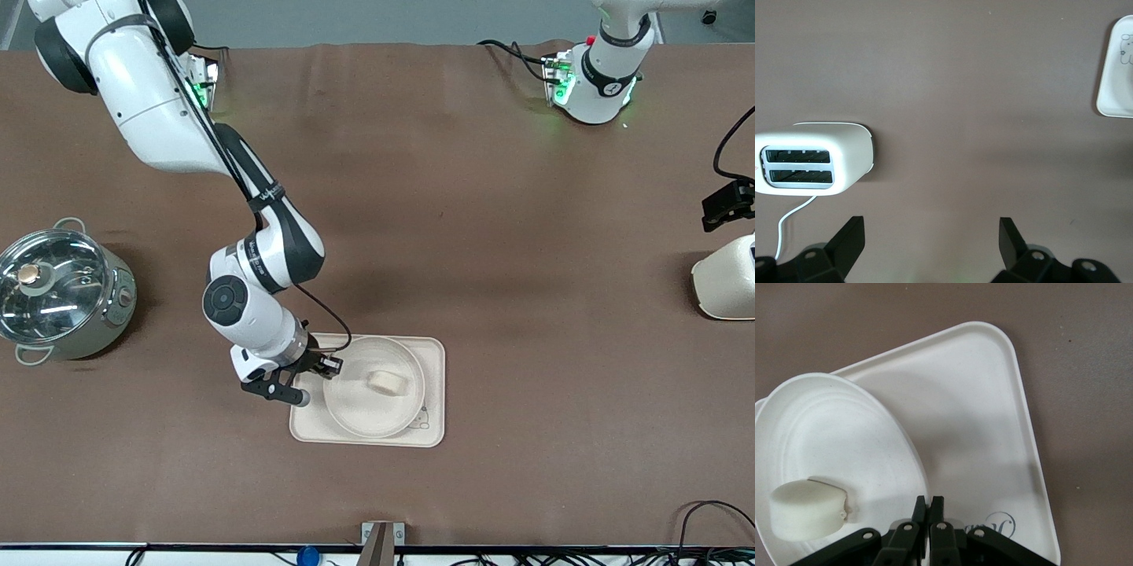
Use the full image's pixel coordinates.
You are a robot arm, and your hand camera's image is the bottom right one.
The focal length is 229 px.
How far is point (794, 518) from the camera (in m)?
0.163
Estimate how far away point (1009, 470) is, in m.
0.189
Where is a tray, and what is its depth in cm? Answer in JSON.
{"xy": [991, 424], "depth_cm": 19.0}
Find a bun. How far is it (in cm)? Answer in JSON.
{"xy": [808, 511], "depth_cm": 16.6}
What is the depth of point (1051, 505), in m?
0.183
